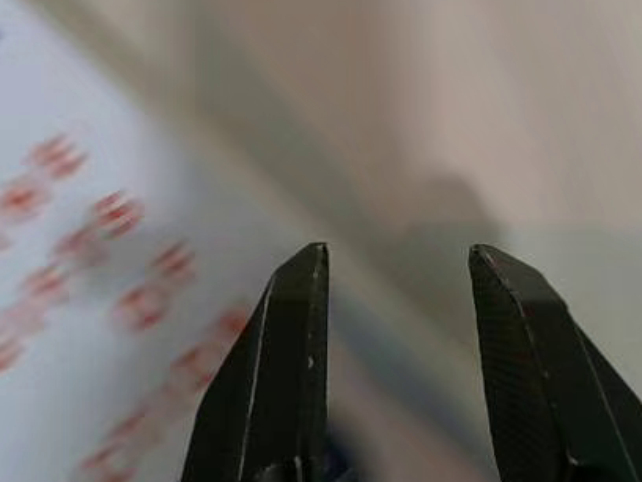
**Question:** Answer this for the image: pixel (238, 394) closer to the camera than pixel (616, 136)? Reply YES or NO.
**Answer:** YES

**Question:** Answer this for the image: pixel (304, 298) closer to the camera than pixel (41, 117)? Reply YES or NO.
**Answer:** YES

**Question:** distance camera pixel (33, 385)
Tell me briefly.
**Answer:** Looks like 11.3 cm.

**Question:** Guess how far pixel (380, 0) is from the lens. Answer in a sentence.
**Answer:** The depth is 11.8 cm.

**Question:** camera to pixel (189, 74) distance pls
Answer in a sentence.
**Answer:** It's roughly 11.9 cm from the lens.

**Question:** Checking: how far is pixel (616, 136) from pixel (41, 117)? Tell me briefly.
**Answer:** Estimated: 10.4 cm.

**Question:** Give the 3D distance separating pixel (33, 385) and pixel (189, 74). Tell me briefly.
**Answer:** Somewhere around 6.1 cm.

